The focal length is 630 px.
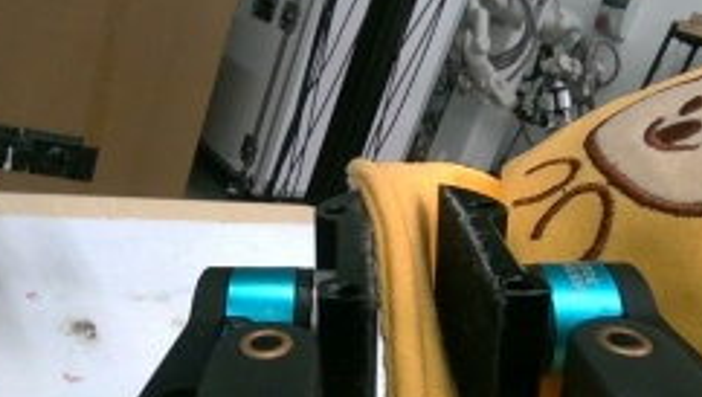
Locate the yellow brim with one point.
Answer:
(395, 305)

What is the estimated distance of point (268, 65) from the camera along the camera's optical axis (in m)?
2.259

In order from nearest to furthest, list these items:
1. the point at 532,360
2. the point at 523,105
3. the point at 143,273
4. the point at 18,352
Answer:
the point at 532,360
the point at 18,352
the point at 143,273
the point at 523,105

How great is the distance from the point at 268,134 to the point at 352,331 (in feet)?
7.190

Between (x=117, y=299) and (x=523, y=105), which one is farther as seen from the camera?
(x=523, y=105)

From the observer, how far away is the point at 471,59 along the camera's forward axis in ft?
9.375

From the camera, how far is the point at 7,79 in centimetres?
168.3

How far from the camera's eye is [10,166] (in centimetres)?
38.8

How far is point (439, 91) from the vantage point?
3.201 m

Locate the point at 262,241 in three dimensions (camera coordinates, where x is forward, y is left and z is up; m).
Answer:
(0.692, 0.097, -0.048)

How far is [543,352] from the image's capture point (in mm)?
79

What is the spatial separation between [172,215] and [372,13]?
940mm

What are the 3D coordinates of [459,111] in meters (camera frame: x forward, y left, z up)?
(3.236, -0.553, 0.441)

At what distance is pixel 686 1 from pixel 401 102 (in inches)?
65.52

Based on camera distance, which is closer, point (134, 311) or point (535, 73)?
point (134, 311)

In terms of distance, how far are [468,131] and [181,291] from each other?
2.797 meters

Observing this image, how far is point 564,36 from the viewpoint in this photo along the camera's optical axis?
3.324 metres

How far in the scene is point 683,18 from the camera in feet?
10.390
